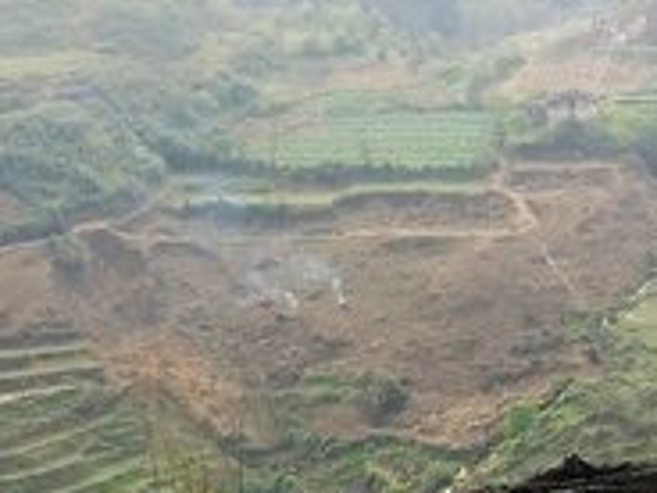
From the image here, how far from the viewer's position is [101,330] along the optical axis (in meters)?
72.2

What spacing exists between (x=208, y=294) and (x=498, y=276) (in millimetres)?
10132

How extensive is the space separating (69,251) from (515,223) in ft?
52.5

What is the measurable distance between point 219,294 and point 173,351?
5.16 m

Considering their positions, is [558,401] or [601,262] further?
[601,262]

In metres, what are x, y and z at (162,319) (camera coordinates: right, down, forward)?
(-5.67, 2.50, 74.63)

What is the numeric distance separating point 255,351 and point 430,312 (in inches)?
237

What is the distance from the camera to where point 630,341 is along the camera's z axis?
2681 inches

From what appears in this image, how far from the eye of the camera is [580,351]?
6882 cm

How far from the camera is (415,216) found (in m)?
79.7

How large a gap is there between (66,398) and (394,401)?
404 inches

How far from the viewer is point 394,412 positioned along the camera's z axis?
6814cm

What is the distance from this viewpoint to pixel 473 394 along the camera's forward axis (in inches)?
2710

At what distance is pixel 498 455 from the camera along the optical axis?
6211 cm

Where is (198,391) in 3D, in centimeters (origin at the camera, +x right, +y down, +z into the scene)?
(-413, 459, 6931)

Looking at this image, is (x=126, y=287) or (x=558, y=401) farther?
(x=126, y=287)

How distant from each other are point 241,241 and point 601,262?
43.0 feet

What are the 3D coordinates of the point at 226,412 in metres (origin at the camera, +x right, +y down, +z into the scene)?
(-3.19, 5.21, 68.55)

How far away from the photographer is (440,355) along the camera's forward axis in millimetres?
71237

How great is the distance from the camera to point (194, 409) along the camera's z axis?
68.0 m
